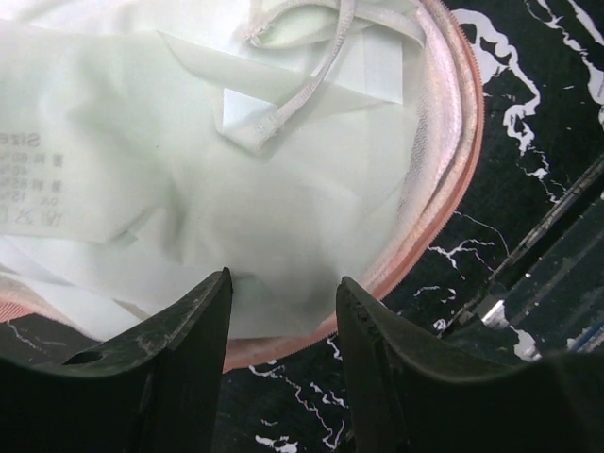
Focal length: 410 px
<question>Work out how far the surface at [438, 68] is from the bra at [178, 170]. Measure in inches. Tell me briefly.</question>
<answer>4 inches or so.</answer>
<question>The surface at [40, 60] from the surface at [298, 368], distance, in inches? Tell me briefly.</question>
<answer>Just about 7 inches.</answer>
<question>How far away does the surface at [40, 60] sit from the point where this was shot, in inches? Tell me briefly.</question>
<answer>It's 5 inches away.</answer>
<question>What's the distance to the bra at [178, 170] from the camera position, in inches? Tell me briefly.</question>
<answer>Approximately 5 inches.</answer>
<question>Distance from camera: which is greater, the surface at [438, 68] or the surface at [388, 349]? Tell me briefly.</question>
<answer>The surface at [438, 68] is farther.</answer>
